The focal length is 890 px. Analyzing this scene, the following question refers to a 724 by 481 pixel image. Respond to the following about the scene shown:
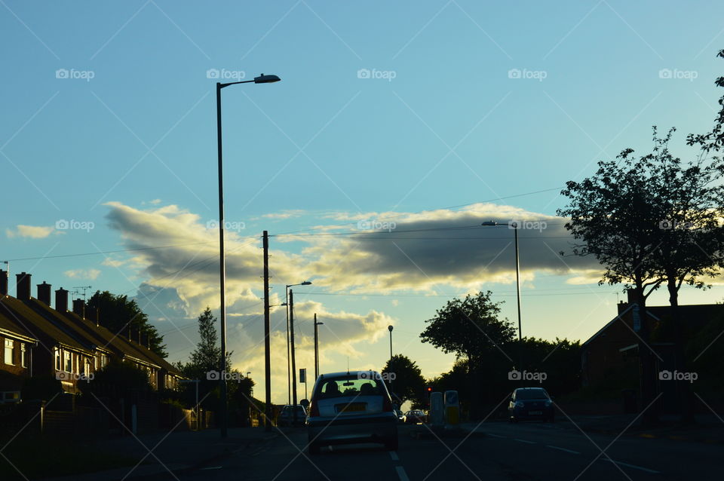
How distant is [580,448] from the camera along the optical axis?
61.3 feet

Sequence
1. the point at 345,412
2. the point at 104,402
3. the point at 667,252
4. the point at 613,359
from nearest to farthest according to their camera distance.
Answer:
the point at 345,412 → the point at 667,252 → the point at 104,402 → the point at 613,359

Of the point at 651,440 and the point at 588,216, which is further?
the point at 588,216

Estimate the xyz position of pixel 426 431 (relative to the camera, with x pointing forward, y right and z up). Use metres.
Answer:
(27.16, 1.97, -5.85)

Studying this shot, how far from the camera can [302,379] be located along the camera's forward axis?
5441 cm

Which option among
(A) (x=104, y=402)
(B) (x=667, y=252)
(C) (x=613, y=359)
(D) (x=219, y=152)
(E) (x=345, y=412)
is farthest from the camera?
(C) (x=613, y=359)

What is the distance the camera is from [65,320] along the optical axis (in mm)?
62219

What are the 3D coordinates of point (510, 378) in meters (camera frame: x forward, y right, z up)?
(57.12, 9.54, -8.86)

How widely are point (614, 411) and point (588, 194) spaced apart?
81.7 feet

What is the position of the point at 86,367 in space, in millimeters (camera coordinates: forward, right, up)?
(58156, -18066, -8329)

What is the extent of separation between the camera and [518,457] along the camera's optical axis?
652 inches

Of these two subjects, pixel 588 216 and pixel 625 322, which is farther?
pixel 625 322

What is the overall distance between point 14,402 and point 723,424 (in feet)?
69.4

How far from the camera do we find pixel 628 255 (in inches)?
1094

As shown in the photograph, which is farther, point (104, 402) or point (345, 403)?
point (104, 402)

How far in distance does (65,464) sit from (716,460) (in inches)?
441

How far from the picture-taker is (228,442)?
28.4 m

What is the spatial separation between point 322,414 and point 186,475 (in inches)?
166

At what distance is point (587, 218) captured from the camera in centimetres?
2772

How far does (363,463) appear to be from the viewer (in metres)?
16.4

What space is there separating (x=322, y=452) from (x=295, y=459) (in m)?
2.15

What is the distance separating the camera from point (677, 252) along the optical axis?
26.4 meters

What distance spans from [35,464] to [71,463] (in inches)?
33.0
